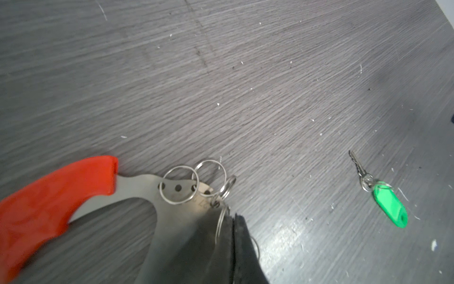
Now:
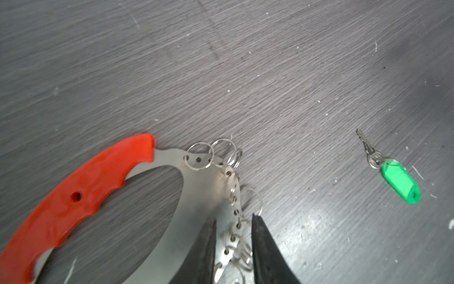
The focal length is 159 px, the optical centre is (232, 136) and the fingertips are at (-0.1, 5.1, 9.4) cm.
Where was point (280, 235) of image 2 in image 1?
[276, 278]
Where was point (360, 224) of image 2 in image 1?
[357, 254]
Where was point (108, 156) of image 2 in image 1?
[43, 188]
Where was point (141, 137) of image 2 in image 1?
[98, 161]
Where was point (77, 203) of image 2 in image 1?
out of view
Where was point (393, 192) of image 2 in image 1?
[384, 216]
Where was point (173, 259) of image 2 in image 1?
out of view
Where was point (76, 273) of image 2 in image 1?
out of view
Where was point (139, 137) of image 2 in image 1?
[95, 161]
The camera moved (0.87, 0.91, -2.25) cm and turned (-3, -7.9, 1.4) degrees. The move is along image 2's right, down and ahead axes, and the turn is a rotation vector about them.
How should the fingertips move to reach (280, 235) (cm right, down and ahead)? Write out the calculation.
Same point in image 1: (276, 278)
Lens distortion: small
Without the rotation = (276, 278) rotated by (3, 7.9, -1.4) degrees = (302, 269)
Shift in y = 269 - 235 = 34 px
Pixels from centre = 269 - 136 = 133 px
Depth = (focal length * move down - pixels from centre * move ahead) / shift = (159 * 0.91 - 133 * (-2.25)) / 34 = (144.69 - (-299.25)) / 34 = 443.94 / 34 = 13.1 cm
Right of the camera ~ 3.9 cm
Down from the camera ~ 7.7 cm
Offset = (right, down, depth) - fingertips = (3.9, 7.7, 13.1) - (-0.1, 5.1, 9.4) = (4.0, 2.6, 3.7) cm
If I closed now, would that point be between the fingertips? no
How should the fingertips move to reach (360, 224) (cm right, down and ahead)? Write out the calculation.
Same point in image 1: (357, 254)
Lens distortion: small
Without the rotation = (357, 254) rotated by (3, 7.9, -1.4) degrees = (394, 252)
Shift in x = 394 - 360 = 34 px
Pixels from centre = 394 - 232 = 162 px
Depth = (focal length * move right - pixels from centre * move ahead) / shift = (159 * 0.87 - 162 * (-2.25)) / 34 = (138.33 - (-364.5)) / 34 = 502.83 / 34 = 14.8 cm
Right of the camera ~ 11.9 cm
Down from the camera ~ 7.7 cm
Offset = (right, down, depth) - fingertips = (11.9, 7.7, 14.8) - (-0.1, 5.1, 9.4) = (12.0, 2.6, 5.4) cm
If I closed now, would that point be between the fingertips? no
